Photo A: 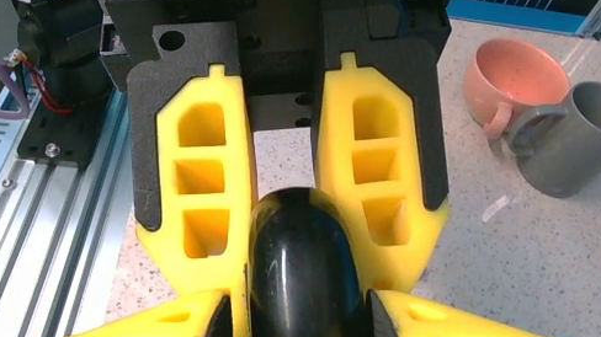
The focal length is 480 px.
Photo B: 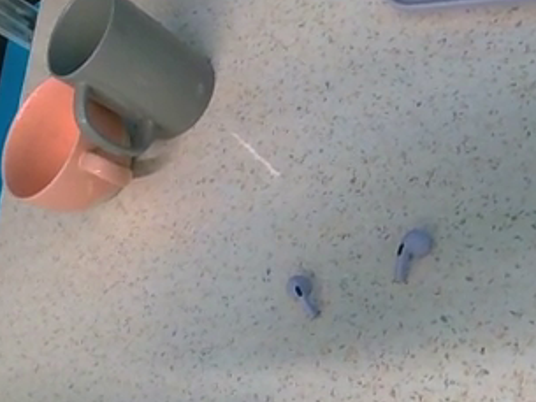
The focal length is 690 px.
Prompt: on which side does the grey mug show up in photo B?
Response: left

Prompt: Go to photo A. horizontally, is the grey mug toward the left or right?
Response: right

